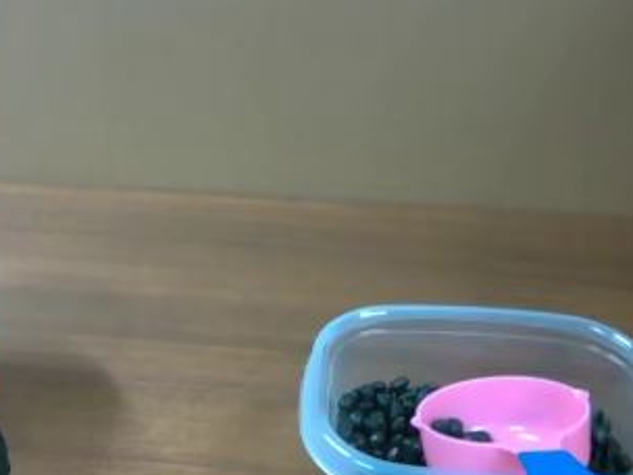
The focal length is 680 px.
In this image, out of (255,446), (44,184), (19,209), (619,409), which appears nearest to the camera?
(619,409)

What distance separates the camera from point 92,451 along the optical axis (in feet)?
1.142

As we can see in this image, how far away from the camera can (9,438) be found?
35.4 centimetres

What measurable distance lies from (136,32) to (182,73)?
5.1 centimetres

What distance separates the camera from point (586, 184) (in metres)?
0.618

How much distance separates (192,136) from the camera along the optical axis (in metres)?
0.621

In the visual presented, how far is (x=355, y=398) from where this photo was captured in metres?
0.334

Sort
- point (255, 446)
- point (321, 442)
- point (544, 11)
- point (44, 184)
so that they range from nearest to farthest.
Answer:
point (321, 442), point (255, 446), point (544, 11), point (44, 184)

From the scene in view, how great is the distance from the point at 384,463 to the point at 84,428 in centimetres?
18.9

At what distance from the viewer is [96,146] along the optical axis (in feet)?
2.075

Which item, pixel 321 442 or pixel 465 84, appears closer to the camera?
pixel 321 442

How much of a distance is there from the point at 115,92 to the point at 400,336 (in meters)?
0.393

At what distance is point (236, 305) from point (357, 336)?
16.3 cm

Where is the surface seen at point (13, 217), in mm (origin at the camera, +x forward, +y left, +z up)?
(582, 258, 17)

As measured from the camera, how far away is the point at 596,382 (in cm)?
32.7

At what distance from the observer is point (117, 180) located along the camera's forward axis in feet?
2.118

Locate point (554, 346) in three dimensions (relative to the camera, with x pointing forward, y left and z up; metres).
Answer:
(0.331, -0.118, -0.054)

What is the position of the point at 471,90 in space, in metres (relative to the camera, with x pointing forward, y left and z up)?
(0.585, -0.136, 0.129)

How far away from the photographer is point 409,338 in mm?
338

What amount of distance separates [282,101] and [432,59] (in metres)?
0.136

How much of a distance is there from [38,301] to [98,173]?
203 millimetres

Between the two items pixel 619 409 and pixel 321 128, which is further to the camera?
pixel 321 128

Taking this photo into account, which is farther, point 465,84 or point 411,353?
point 465,84
